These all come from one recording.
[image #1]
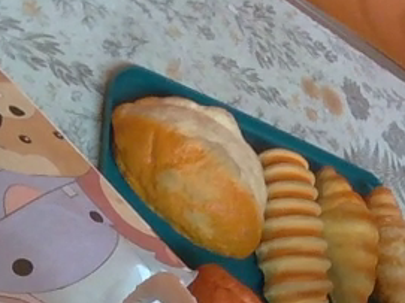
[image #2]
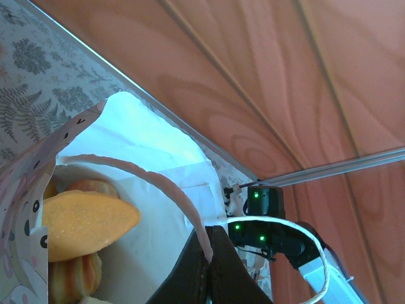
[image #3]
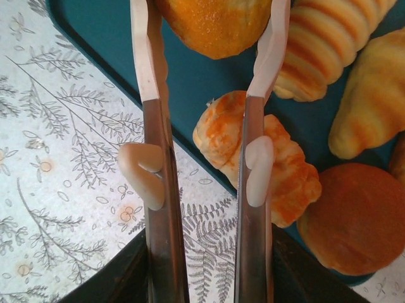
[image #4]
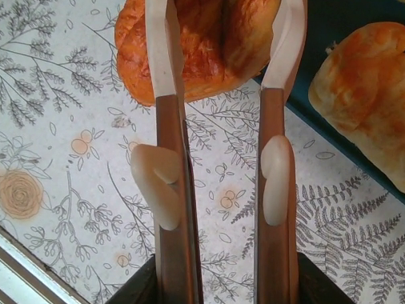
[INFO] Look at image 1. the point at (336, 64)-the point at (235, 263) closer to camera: the point at (235, 263)
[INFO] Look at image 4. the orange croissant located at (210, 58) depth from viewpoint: 136 mm
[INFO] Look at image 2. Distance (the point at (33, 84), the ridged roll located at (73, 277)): 319 mm
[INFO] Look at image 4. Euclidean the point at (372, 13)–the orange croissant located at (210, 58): 124 mm
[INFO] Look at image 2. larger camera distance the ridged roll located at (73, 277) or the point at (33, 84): the point at (33, 84)
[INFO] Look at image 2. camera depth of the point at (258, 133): 826 mm
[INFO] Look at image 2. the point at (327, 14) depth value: 473 mm
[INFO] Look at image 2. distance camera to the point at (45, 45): 432 mm
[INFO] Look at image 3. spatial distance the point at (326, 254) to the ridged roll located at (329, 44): 166 mm
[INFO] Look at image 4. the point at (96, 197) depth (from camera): 238 mm
